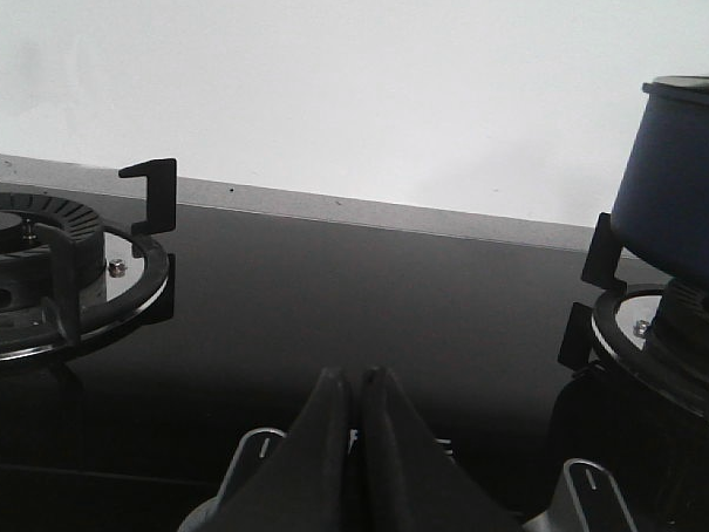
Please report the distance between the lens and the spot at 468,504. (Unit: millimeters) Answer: I'd estimate 71 mm.
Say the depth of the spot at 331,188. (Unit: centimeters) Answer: About 56.6 cm.
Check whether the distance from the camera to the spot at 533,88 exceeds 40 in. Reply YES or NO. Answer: NO.
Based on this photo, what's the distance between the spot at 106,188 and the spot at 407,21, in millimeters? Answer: I'd say 300 mm.
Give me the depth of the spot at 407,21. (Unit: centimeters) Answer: I'd say 50.6 cm.
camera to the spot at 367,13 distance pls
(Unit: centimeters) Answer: The camera is 50.3 cm from the spot at 367,13.
